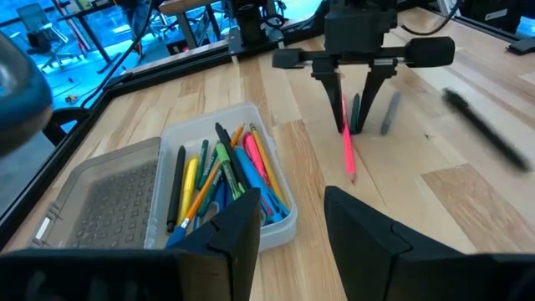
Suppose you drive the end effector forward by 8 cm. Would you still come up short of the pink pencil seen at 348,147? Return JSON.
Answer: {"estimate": true}
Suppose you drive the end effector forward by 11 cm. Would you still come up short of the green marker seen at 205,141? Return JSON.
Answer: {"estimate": true}
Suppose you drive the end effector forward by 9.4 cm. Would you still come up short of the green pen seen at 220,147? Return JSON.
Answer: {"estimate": true}
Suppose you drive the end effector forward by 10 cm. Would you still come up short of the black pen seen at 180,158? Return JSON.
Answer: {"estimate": true}
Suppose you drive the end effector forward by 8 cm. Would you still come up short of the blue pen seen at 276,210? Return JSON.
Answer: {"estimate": true}
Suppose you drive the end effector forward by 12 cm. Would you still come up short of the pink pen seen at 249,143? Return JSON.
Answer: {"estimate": true}
